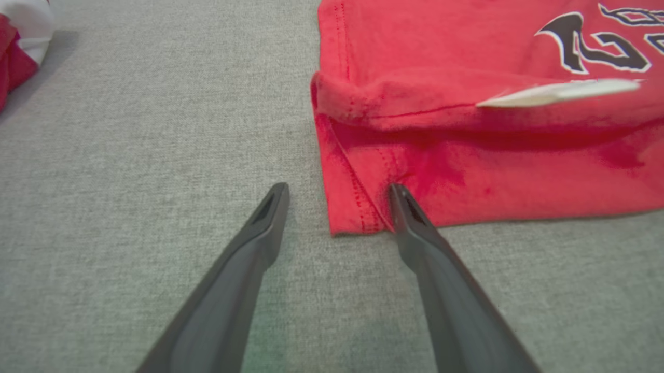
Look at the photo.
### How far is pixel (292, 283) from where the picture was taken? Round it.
9 cm

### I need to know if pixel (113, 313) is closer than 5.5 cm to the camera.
no

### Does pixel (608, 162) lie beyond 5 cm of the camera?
yes

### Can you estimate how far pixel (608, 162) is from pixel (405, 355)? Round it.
12 cm

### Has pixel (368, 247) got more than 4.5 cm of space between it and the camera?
yes

